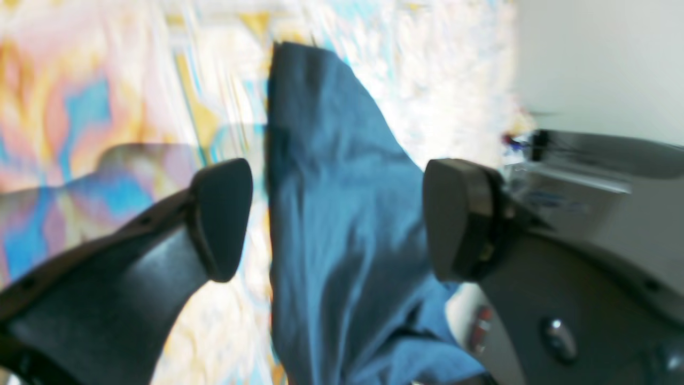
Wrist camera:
Report the depth value at the spot at pixel x=661, y=258. -> 164.3 centimeters.
Report the depth value at the spot at pixel x=54, y=194. -> 9.2 centimeters.
Report the depth value at the spot at pixel x=514, y=104. -> 75.2 centimeters.
Report the depth value at the spot at pixel x=273, y=301. -> 18.5 centimeters.
Report the depth value at the spot at pixel x=119, y=150. -> 10.3 centimeters.
